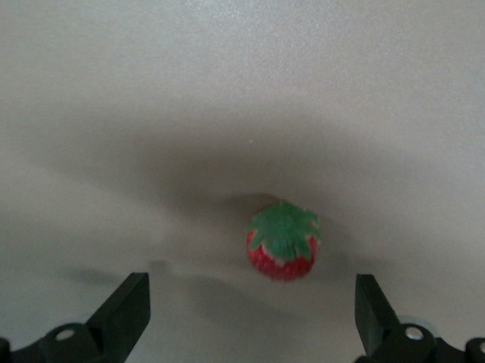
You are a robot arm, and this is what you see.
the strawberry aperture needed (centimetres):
2.9
